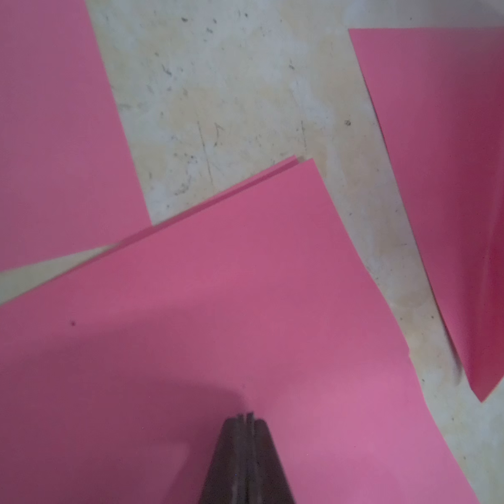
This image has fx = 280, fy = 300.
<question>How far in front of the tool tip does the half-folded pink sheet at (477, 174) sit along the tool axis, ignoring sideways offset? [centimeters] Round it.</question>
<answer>10 cm or so.</answer>
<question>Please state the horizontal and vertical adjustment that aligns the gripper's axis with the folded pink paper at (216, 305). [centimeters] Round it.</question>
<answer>The in-plane displacement from the gripper axis to the folded pink paper at (216, 305) amounts to 1 cm left and 4 cm up.</answer>
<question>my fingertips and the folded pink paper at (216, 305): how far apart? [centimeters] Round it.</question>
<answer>4 cm away.</answer>
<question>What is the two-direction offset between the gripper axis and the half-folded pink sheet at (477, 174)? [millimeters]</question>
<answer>It's 141 mm right and 57 mm up in the gripper's frame.</answer>
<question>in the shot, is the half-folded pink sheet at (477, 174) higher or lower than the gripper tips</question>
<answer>In the shot, the half-folded pink sheet at (477, 174) appears higher than the gripper tips.</answer>
